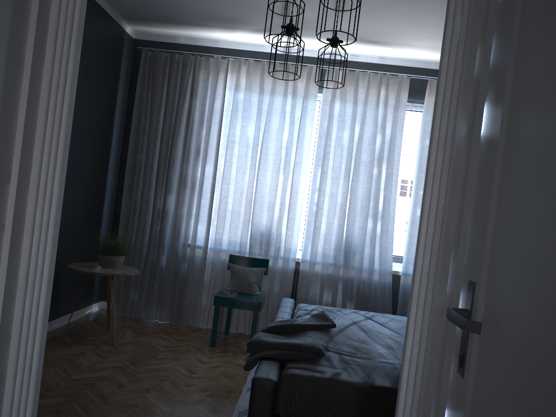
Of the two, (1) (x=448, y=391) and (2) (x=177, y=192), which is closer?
(1) (x=448, y=391)

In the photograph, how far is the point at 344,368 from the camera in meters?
2.28

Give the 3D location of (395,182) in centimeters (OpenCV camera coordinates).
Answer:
(116, -33, 479)

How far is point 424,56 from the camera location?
15.8 ft

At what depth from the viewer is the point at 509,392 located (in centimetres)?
84

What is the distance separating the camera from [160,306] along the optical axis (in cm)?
496

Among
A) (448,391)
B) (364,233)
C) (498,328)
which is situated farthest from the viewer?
(364,233)

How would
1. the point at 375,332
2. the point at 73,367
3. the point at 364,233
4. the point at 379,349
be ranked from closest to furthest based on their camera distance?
the point at 379,349, the point at 375,332, the point at 73,367, the point at 364,233

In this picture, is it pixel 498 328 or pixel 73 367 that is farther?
pixel 73 367

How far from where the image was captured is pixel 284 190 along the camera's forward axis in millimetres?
4821

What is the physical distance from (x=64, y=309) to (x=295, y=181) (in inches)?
98.0

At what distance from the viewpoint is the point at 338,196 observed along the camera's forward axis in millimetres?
4841

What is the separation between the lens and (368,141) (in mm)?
4815

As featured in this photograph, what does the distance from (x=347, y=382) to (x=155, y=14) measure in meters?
3.90

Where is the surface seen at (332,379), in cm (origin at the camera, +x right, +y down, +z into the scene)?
(25, 74, 217)

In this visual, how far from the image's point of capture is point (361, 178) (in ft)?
15.8

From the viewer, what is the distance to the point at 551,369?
2.33ft

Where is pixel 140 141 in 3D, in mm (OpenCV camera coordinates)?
(-1429, -770, 4997)

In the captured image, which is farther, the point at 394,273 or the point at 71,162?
the point at 394,273

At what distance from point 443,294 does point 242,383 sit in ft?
8.66

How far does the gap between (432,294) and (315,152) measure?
3756 mm

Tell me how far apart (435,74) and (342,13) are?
2.88 meters

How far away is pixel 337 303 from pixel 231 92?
2400 mm
